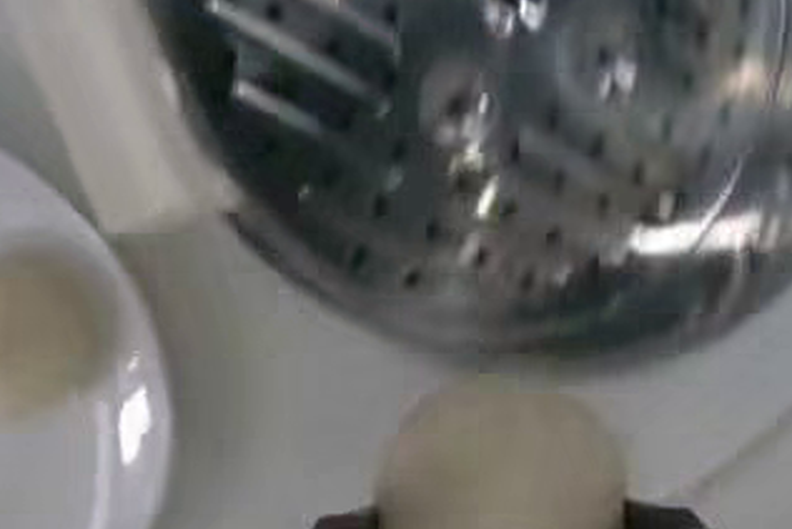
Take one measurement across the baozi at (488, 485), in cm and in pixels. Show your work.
Actual size: about 7.0 cm
Edges: (377, 485), (627, 485)
Apparent size = 627 - 377 = 250 px
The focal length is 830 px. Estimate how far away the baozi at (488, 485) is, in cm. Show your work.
Distance = focal length * actual size / apparent size = 830 * 7.0 / 250 = 23.2 cm
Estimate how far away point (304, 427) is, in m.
0.503
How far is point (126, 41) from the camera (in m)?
0.251
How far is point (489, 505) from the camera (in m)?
0.226
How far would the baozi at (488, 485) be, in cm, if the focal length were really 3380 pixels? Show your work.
Distance = focal length * actual size / apparent size = 3380 * 7.0 / 250 = 94.6 cm
